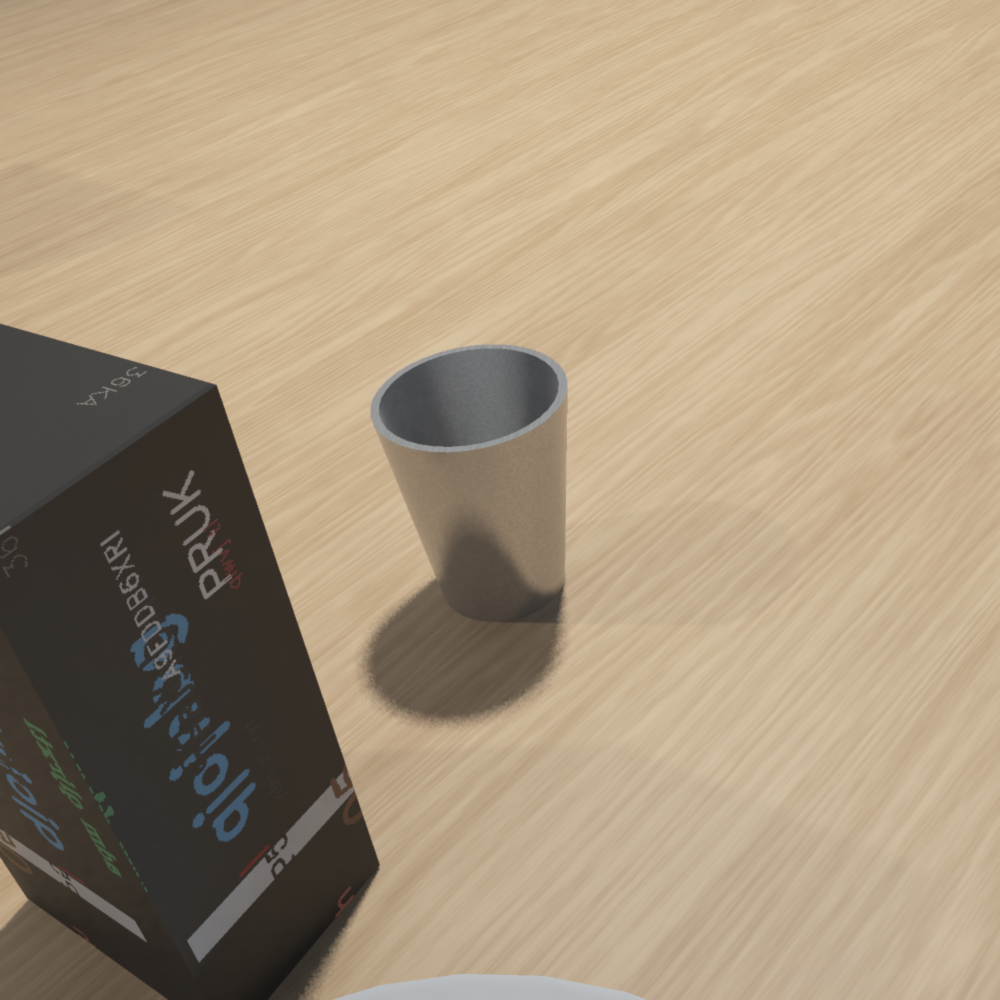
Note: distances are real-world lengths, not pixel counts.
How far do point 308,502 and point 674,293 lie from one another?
23.4cm

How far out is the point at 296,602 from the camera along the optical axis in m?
0.455

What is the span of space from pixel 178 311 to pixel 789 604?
42.9cm

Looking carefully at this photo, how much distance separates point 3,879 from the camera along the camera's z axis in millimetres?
366

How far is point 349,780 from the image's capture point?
32.4 centimetres

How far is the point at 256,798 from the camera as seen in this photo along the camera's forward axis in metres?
0.293

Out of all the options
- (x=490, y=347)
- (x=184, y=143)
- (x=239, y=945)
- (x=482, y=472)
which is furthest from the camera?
(x=184, y=143)

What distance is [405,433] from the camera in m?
0.420

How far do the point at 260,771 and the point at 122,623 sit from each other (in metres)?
0.068

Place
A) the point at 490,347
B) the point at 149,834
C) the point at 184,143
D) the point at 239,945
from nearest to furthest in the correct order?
the point at 149,834 → the point at 239,945 → the point at 490,347 → the point at 184,143

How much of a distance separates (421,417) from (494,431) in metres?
0.030

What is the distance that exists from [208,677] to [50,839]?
70mm

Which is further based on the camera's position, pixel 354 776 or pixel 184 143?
pixel 184 143

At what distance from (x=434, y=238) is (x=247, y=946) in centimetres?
50.0

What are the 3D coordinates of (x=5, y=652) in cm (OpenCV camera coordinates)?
(-9.7, 3.0, 22.6)

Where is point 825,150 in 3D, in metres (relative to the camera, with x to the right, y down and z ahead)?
(0.209, -0.224, 0.739)

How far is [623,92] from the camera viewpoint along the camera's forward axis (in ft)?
2.907

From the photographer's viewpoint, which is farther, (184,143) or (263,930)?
(184,143)

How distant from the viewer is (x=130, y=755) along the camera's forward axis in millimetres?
254

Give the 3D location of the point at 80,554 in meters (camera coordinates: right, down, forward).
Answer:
(-0.083, 0.011, 0.229)

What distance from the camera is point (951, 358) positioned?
52.5 cm

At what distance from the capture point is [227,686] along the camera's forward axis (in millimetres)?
274
